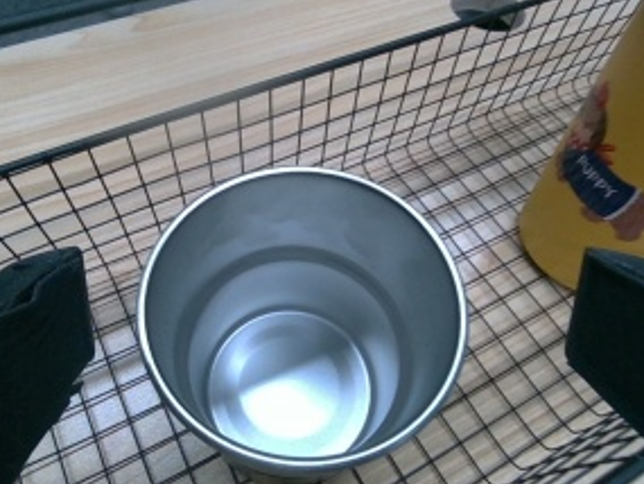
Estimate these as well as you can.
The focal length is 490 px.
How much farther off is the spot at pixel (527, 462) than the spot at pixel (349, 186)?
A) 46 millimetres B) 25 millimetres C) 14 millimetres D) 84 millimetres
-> A)
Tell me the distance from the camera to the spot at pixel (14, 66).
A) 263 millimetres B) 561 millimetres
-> A)
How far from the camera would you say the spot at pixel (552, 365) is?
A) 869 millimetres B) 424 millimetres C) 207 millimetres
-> C)
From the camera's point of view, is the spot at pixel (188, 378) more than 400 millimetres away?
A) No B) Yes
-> A)
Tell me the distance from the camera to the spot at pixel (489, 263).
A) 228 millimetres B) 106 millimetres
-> A)
